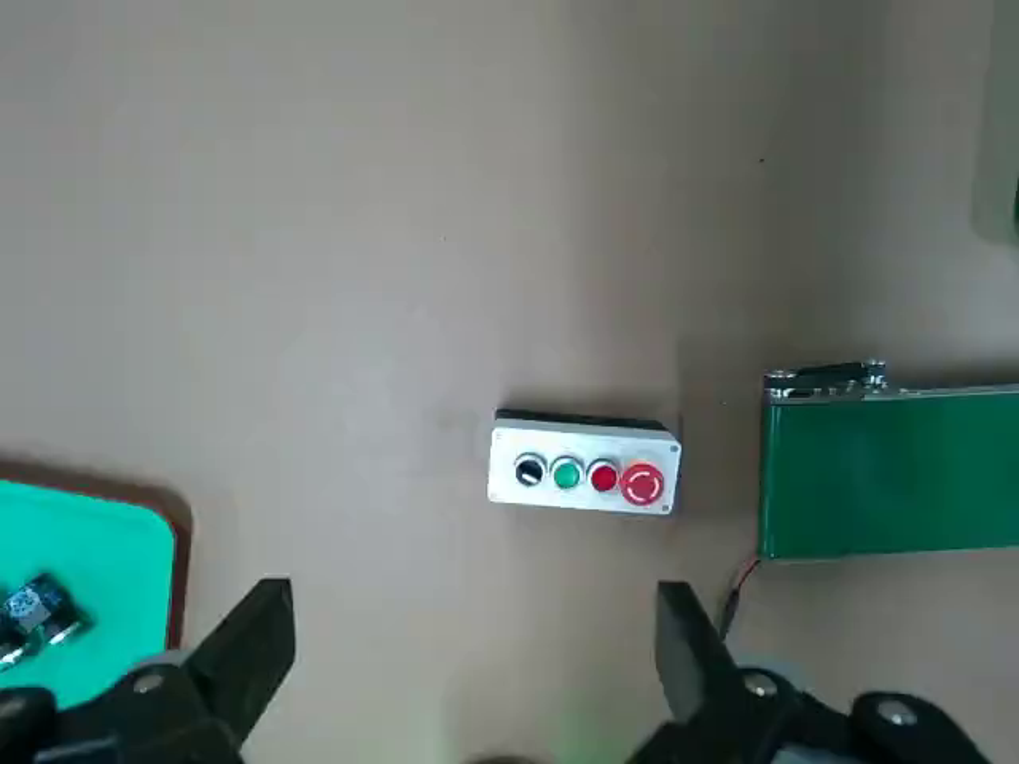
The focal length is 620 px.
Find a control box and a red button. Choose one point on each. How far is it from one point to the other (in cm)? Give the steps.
Control box: pixel (550, 460), depth ≈ 55.3 cm
Red button: pixel (642, 484), depth ≈ 54.2 cm
Offset in the image plane ≈ 8.3 cm
Depth offset = 55.3 - 54.2 = 1.1 cm
Total distance = sqrt(offset in the image plane^2 + depth offset^2) = sqrt(8.3^2 + 1.1^2) = 8.4 cm
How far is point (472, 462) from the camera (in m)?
0.63
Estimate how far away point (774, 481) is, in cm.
56.5
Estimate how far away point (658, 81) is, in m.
0.55
